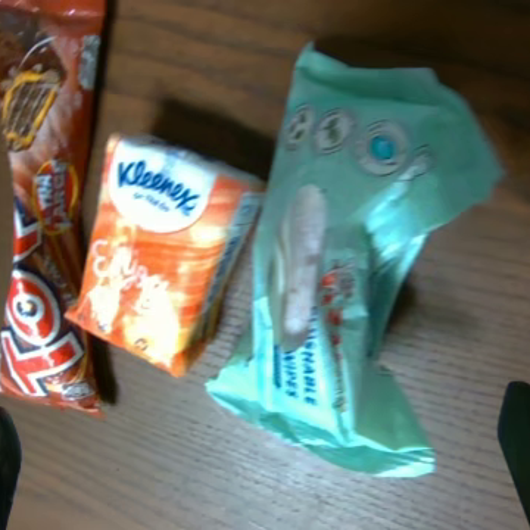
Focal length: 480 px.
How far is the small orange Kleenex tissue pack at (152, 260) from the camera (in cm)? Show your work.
True span ≈ 7.2 cm
Endpoints: (120, 346), (193, 153)
Apparent span = √((193 - 120)² + (346 - 153)²) = 206 px
Depth = focal length · true span / apparent span = 480 · 7.2 / 206 = 16.8 cm
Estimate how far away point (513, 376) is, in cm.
15.8
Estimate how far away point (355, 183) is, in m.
0.12
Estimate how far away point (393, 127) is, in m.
0.12
